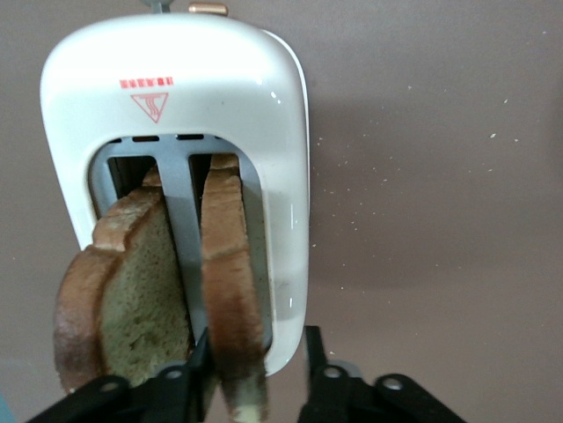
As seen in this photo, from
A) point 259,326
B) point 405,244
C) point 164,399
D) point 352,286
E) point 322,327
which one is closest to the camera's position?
point 164,399

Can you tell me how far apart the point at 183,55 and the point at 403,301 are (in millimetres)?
348

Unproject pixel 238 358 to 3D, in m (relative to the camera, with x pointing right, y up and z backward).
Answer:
(-0.016, -0.051, -0.122)

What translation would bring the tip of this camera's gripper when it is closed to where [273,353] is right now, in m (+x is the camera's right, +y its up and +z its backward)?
(0.003, -0.024, -0.048)

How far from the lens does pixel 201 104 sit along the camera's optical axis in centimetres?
15.1

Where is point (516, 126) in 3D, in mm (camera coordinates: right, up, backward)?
(210, 80, -306)

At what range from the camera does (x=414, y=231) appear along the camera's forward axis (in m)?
0.35

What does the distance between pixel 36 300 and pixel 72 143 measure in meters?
0.35

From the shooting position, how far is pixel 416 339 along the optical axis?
414mm

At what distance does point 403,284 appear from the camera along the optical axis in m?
0.38

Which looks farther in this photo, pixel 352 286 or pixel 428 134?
pixel 352 286

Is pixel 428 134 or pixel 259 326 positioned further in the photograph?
pixel 428 134

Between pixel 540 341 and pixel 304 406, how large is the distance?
0.45 m

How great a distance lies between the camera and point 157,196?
6.99 inches

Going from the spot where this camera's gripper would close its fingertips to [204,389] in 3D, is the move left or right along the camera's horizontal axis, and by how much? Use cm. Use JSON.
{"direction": "left", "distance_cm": 2.1}

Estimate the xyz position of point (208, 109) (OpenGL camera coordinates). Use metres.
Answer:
(-0.034, 0.047, -0.152)

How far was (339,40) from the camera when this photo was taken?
282 mm

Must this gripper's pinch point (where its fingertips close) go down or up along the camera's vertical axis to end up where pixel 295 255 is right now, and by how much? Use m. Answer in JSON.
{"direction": "up", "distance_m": 0.041}

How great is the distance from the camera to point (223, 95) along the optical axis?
5.87 inches

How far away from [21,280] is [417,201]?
1.499ft

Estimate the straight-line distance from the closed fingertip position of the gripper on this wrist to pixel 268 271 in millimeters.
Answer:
39

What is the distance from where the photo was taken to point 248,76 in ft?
0.48

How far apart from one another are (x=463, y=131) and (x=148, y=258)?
0.29 metres

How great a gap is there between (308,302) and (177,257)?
0.23 meters

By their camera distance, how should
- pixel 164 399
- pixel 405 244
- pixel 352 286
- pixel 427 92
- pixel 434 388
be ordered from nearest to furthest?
pixel 164 399
pixel 427 92
pixel 405 244
pixel 352 286
pixel 434 388

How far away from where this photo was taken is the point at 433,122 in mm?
307

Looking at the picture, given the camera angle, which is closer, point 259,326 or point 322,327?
point 259,326
